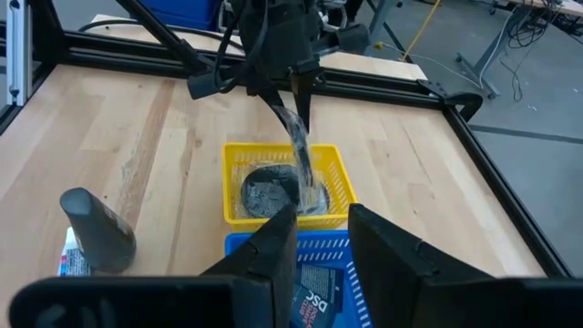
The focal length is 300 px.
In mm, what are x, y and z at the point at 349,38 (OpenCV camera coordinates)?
(53, -120, 277)

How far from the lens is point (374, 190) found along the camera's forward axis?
439mm

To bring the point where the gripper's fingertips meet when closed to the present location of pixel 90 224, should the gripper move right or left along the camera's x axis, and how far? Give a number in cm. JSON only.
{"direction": "left", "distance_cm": 16.5}

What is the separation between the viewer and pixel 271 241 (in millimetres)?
74

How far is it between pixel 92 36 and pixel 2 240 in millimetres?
370

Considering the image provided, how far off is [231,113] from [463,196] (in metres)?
0.398

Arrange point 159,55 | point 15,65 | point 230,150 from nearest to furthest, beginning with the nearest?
point 230,150 < point 15,65 < point 159,55

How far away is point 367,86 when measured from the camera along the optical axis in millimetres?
614

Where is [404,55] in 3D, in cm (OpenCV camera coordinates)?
(107.3, -106.5, 281.5)

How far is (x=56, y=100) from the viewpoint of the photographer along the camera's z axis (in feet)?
1.389

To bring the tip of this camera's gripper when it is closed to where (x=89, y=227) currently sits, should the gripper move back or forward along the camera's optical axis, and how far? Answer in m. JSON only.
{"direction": "forward", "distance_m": 0.116}

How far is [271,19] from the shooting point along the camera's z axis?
24.3 cm

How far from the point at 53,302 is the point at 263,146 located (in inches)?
13.43

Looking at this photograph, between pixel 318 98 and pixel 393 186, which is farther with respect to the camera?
pixel 318 98

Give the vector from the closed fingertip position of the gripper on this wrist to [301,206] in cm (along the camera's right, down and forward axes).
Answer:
(-0.1, 2.7, 23.3)

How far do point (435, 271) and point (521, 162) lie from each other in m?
2.551

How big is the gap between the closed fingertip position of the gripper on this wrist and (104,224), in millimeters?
207

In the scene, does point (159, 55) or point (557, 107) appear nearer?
point (159, 55)

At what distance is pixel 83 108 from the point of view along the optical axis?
424 mm

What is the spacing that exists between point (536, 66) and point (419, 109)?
12.677 feet

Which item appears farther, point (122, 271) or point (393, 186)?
point (393, 186)

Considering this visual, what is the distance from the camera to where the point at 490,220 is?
0.451m

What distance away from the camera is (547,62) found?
137.96 inches

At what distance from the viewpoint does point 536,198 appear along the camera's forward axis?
1842mm

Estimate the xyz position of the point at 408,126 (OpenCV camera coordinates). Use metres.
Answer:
(0.223, -0.078, 0.569)

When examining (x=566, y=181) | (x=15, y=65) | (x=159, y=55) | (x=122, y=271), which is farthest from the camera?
(x=566, y=181)

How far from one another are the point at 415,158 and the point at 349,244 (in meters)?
0.258
